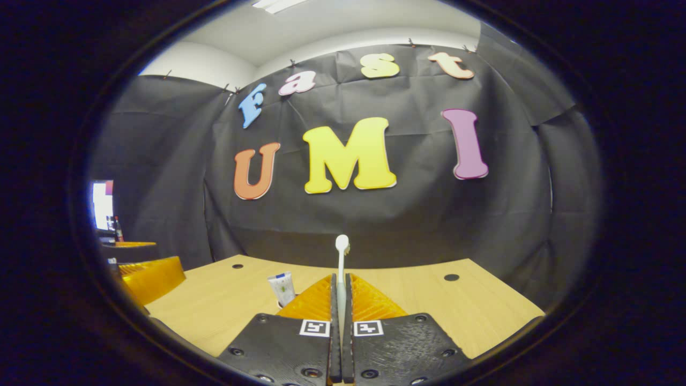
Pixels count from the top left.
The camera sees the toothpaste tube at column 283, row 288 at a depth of 29.9 cm.
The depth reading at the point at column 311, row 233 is 67.4 cm.
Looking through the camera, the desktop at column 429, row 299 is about 35.0 cm away.
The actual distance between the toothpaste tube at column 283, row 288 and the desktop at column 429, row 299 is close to 38.0 cm.
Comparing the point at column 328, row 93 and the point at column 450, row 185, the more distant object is the point at column 328, row 93.
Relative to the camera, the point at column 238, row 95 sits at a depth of 98.0 cm.
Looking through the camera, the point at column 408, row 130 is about 59.4 cm away.
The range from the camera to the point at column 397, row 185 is 60.0 cm.
